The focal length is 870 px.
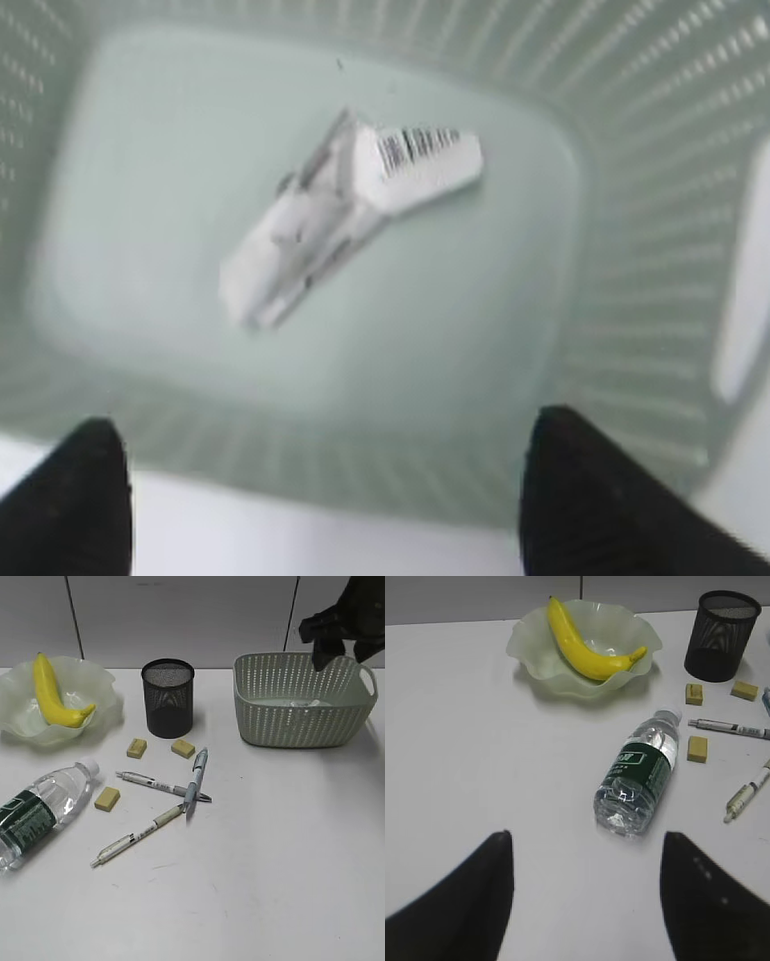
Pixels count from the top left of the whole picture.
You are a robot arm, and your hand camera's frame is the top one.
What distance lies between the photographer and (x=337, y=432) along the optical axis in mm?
274

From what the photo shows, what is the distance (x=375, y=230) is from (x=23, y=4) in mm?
120

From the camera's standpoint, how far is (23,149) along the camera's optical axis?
25.5 cm

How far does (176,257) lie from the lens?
27.2cm

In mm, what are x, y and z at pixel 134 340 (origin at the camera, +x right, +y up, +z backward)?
(-78, -16, -269)

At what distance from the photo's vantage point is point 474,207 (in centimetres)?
28.4

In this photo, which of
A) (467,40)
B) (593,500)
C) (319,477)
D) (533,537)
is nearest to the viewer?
(593,500)

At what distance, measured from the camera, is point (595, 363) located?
0.862 ft

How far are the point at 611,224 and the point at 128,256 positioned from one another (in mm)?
150

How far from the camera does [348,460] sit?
0.833 feet

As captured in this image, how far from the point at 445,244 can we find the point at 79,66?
12.8 centimetres

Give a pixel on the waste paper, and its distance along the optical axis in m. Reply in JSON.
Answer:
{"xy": [338, 211], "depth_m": 0.269}

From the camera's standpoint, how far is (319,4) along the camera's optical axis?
26.6 centimetres

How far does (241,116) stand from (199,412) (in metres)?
0.094

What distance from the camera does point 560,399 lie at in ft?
0.893

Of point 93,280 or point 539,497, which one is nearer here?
point 539,497

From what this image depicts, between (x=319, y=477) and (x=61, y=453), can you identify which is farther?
(x=319, y=477)

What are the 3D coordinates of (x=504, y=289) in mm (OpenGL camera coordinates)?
(38, -1, -284)
